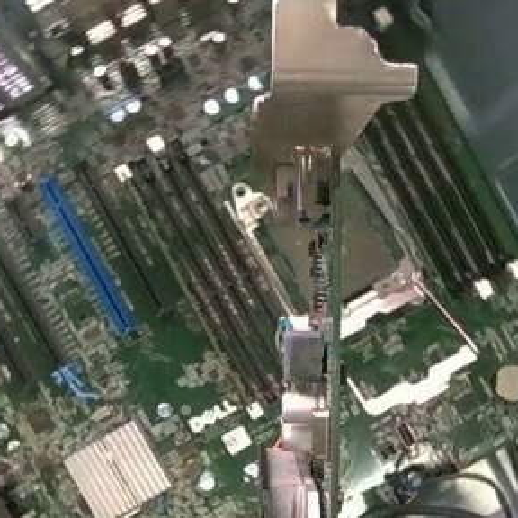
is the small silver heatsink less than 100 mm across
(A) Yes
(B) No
A
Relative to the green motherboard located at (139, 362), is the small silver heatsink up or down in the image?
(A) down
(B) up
A
